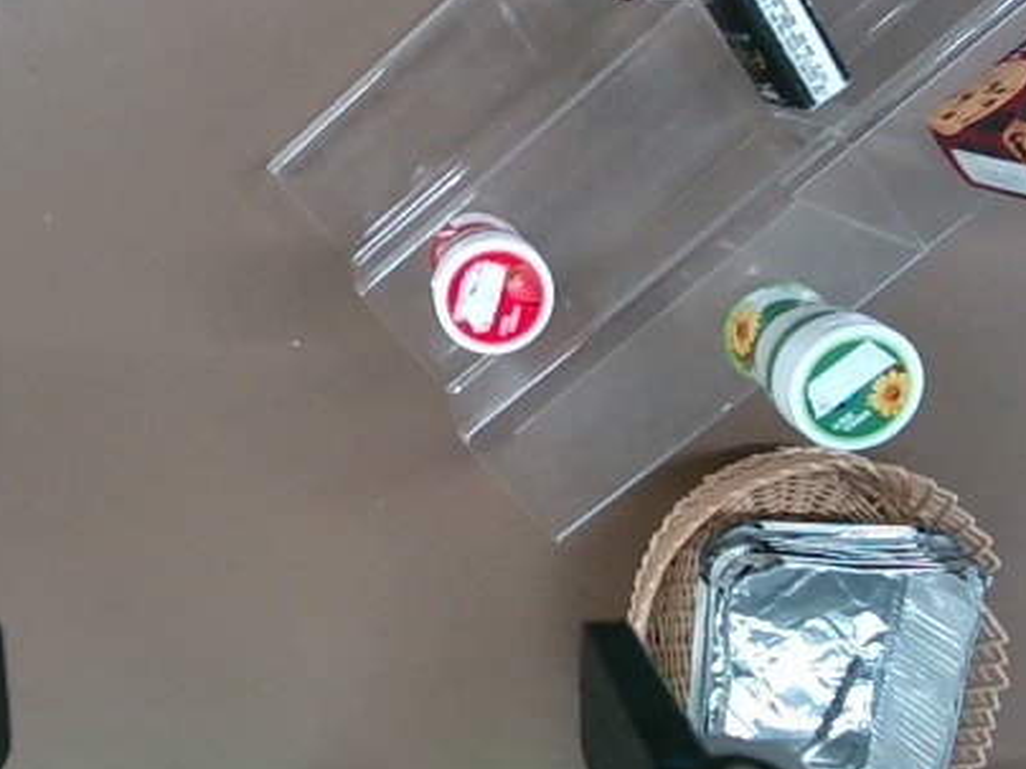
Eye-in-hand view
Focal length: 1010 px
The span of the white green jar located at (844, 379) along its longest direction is 8.9 centimetres.
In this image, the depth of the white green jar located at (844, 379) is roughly 37.8 centimetres.
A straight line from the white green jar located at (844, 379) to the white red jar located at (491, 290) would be 13.6 centimetres long.
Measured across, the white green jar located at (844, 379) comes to 4.7 centimetres.
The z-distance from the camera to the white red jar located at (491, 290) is 41.2 centimetres.
